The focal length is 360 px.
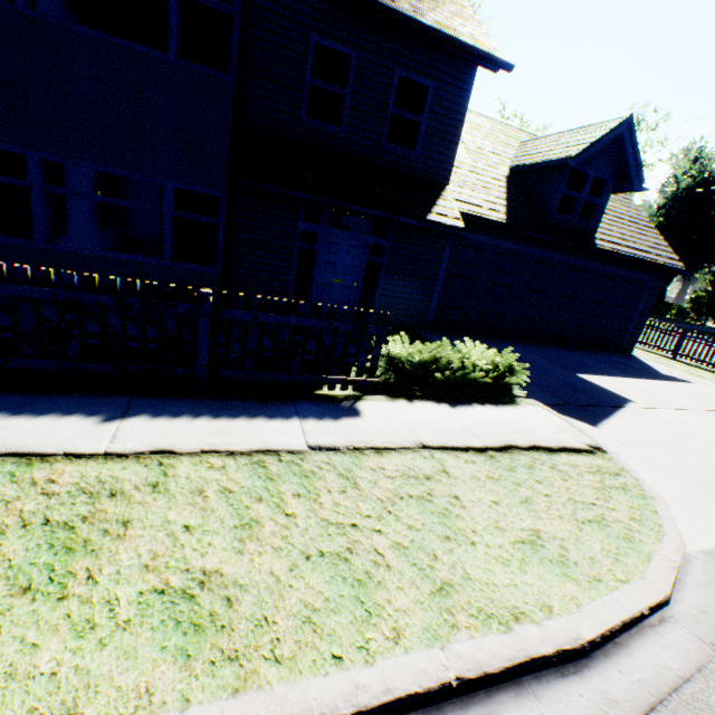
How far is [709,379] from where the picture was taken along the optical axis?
1240cm

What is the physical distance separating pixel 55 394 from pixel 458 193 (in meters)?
10.2

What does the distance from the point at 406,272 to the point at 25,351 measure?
838 centimetres

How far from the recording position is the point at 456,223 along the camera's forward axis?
885 centimetres

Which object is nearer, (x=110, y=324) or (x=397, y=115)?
(x=110, y=324)

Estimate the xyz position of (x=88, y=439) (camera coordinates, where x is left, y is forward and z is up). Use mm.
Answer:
(2368, 3150, -724)

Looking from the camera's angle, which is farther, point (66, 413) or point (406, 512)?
point (66, 413)

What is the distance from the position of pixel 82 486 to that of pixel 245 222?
7.19 metres

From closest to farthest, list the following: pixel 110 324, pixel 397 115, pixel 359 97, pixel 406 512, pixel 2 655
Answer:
pixel 2 655, pixel 406 512, pixel 110 324, pixel 359 97, pixel 397 115

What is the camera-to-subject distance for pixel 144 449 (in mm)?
3166

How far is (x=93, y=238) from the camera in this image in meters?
12.8

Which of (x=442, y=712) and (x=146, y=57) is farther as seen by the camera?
(x=146, y=57)

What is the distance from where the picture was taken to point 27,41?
18.4 feet

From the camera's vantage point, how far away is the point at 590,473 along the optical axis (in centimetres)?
429

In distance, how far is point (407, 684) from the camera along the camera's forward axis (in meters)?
1.83

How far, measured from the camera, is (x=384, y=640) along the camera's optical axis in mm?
2016

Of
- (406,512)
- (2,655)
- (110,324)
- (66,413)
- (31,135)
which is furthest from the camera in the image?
(31,135)

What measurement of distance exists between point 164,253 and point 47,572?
6495mm

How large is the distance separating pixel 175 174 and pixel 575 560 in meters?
8.28

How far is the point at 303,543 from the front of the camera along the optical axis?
253cm

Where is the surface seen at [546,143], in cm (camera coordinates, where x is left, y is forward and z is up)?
(-645, 1218, 729)

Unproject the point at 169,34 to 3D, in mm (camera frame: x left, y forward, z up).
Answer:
(3198, 6074, 5495)

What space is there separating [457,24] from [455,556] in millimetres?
11798
